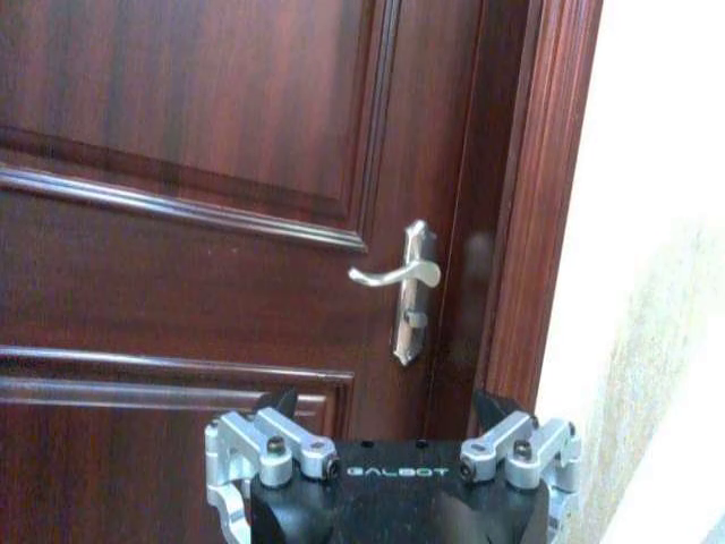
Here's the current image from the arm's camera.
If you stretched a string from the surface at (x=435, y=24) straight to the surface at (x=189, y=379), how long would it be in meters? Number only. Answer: 0.430
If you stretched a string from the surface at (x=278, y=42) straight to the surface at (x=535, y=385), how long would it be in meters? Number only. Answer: 0.403
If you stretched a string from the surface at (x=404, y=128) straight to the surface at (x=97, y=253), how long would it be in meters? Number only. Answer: 0.359
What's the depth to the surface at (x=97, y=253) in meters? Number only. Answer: 0.388
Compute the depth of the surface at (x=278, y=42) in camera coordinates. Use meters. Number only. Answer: 0.401
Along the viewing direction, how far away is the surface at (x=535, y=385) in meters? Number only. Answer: 0.410
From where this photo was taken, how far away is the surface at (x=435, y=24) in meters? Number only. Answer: 0.441
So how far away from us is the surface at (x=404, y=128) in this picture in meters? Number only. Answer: 0.451
